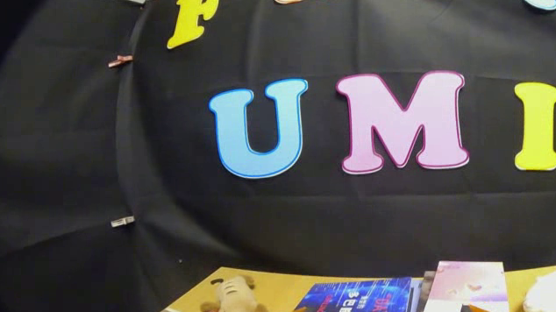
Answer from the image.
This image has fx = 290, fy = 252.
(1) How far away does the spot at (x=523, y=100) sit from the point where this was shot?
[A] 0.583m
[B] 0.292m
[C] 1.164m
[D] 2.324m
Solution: [A] 0.583m
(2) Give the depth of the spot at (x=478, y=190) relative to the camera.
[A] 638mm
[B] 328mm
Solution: [A] 638mm
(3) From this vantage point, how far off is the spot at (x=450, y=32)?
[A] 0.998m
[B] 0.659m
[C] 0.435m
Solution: [B] 0.659m
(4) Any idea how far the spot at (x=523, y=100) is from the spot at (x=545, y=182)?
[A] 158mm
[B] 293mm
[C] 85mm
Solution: [B] 293mm
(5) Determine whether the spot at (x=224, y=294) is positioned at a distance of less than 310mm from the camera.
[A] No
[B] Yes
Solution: [A] No
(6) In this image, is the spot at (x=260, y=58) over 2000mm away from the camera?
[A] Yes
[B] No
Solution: [B] No
